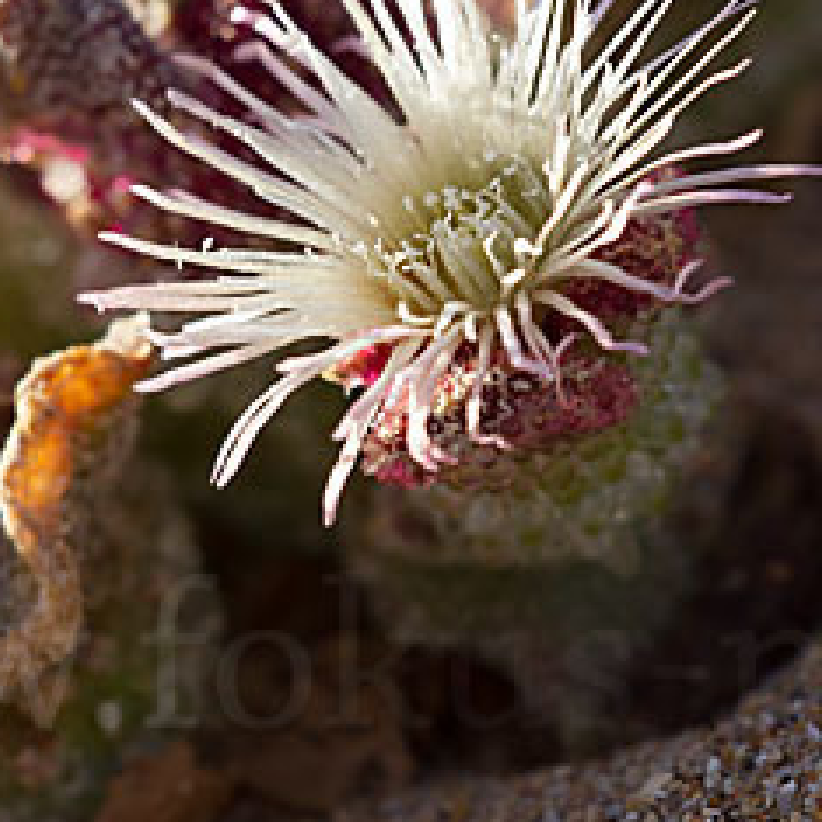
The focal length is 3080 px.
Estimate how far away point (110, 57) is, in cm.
11.9
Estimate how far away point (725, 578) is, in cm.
13.0
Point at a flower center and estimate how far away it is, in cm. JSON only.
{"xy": [466, 243], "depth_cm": 11.5}
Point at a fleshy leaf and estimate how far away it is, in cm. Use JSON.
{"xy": [57, 494], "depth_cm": 11.8}
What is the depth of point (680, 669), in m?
0.13
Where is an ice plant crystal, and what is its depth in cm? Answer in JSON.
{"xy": [445, 187], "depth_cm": 11.8}
